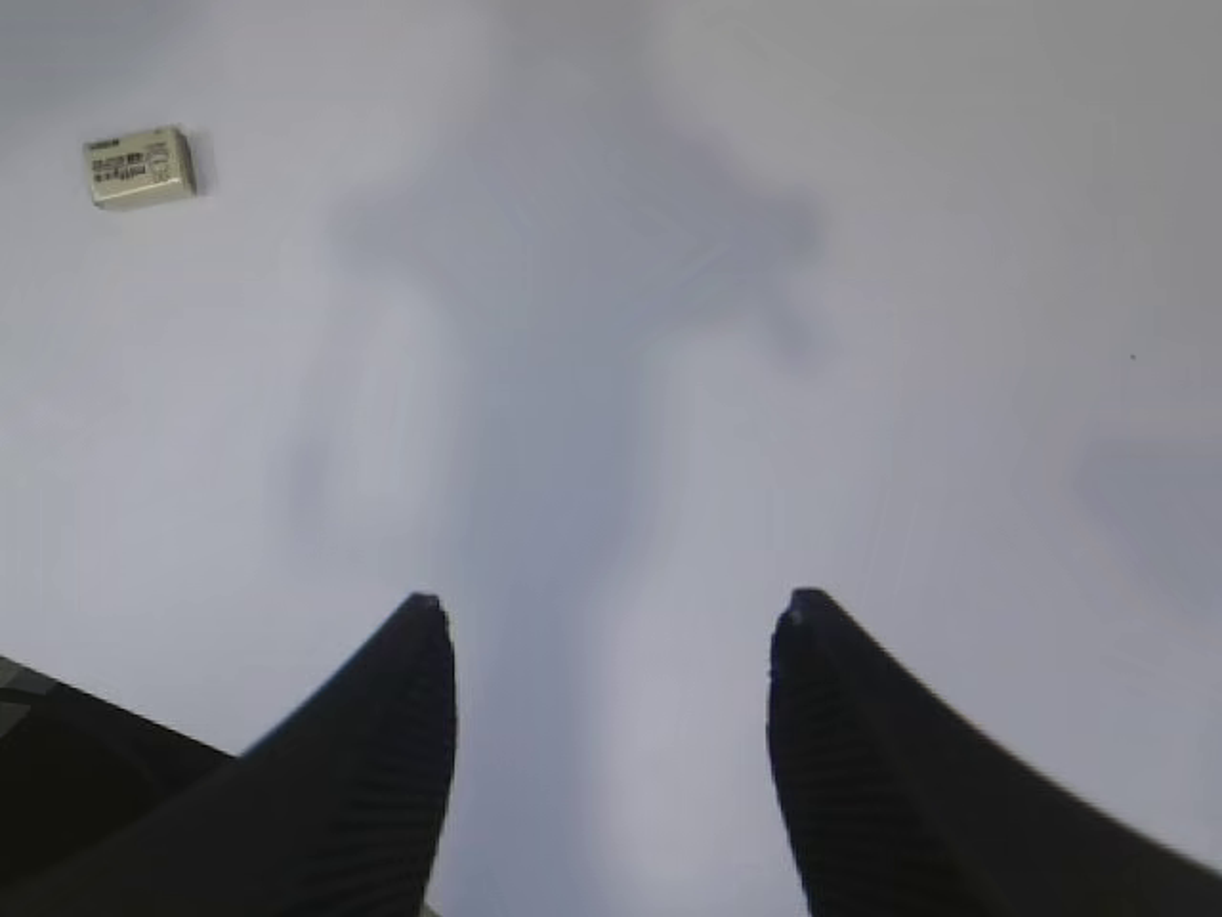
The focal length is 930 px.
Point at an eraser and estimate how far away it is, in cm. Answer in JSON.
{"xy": [142, 169], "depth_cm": 32.7}
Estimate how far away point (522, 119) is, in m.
0.34
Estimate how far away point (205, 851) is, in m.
0.07
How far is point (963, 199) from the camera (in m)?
0.34
